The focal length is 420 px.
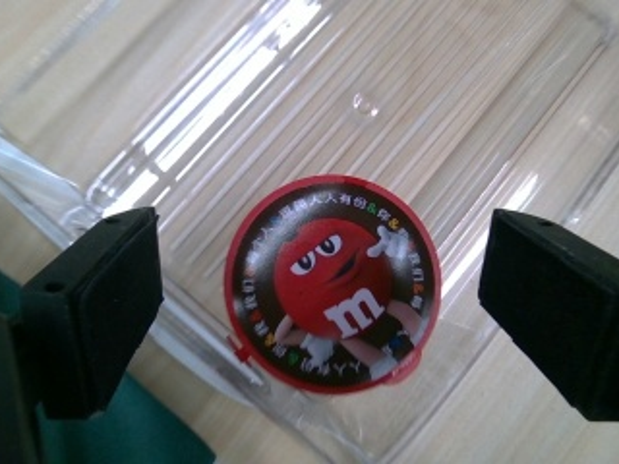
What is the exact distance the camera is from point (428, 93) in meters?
0.221

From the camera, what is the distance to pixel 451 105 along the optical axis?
0.221 metres

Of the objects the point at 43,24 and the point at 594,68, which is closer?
the point at 43,24

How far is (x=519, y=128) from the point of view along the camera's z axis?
0.223 m

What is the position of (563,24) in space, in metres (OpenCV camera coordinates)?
(0.139, -0.113, 0.233)

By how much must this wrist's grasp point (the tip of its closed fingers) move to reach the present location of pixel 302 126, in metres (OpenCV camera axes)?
(-0.009, -0.055, 0.100)

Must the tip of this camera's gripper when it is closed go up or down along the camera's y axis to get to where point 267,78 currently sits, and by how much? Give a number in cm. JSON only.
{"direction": "up", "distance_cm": 8.0}

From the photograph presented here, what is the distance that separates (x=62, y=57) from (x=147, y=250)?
170 mm

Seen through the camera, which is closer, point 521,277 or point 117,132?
point 521,277

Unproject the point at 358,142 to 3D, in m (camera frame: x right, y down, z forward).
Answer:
(0.025, -0.045, 0.214)

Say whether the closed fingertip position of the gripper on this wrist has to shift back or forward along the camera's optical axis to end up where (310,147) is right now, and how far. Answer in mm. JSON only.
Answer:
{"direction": "forward", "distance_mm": 99}

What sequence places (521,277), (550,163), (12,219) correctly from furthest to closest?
(550,163) → (12,219) → (521,277)

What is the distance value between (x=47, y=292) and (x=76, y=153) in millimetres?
160

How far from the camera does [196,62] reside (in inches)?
8.31

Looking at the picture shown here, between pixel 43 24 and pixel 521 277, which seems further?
pixel 43 24

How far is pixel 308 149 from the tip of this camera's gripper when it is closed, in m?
0.108

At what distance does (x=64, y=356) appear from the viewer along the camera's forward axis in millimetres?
68

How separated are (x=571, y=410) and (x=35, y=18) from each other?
0.331m

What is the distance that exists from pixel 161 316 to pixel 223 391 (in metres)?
0.045

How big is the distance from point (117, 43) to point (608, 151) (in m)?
0.262

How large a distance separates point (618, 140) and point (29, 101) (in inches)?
11.95

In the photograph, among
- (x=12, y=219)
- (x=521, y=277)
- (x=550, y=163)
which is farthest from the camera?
(x=550, y=163)

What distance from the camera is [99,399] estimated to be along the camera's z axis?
7.3 centimetres

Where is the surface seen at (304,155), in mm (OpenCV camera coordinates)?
(-3, -38, 210)

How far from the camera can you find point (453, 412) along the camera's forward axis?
20.2 cm

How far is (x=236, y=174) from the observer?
0.206 m

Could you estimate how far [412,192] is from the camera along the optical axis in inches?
8.41
